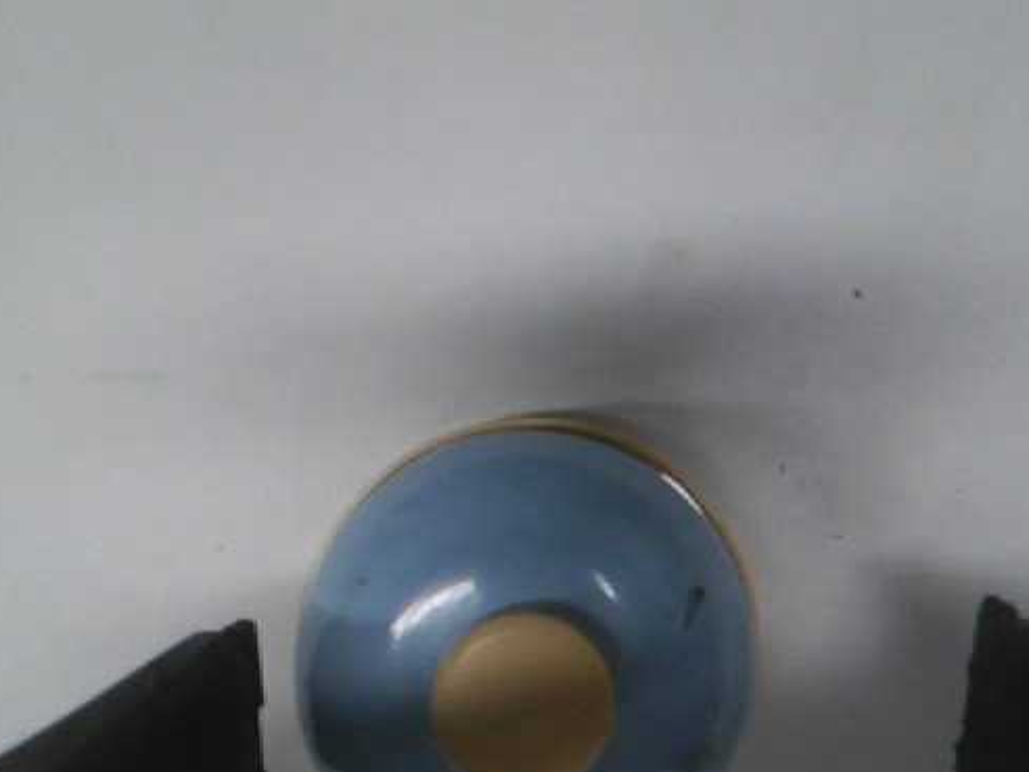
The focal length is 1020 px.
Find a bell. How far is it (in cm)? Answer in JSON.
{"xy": [526, 708], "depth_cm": 11.2}
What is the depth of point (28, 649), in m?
0.152
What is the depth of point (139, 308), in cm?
15.4
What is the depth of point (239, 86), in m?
0.156
